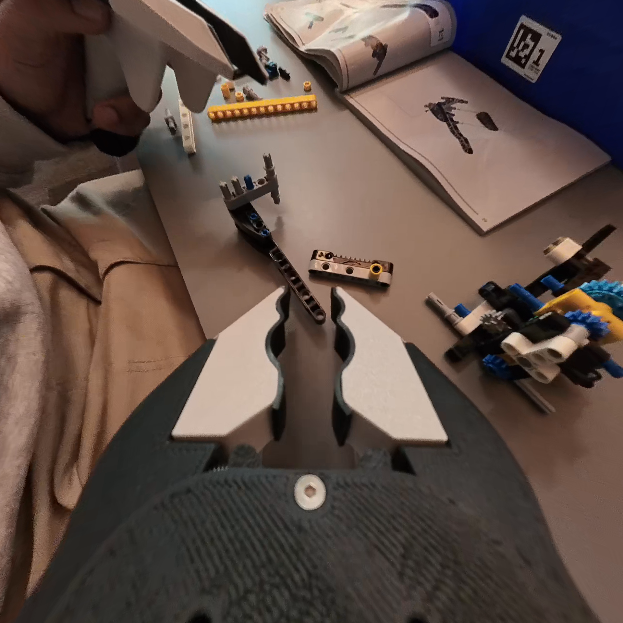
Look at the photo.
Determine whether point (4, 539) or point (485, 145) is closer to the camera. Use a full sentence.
Of point (4, 539) and point (485, 145), the shallower in depth is point (4, 539).

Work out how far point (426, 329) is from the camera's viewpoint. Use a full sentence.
In camera coordinates, point (426, 329) has a depth of 164 mm.

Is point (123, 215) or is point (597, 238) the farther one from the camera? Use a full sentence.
When point (123, 215) and point (597, 238) are compared by camera distance, the farther is point (123, 215).

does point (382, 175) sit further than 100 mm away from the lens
Yes.

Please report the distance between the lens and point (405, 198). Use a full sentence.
The distance between the lens and point (405, 198) is 203 mm.

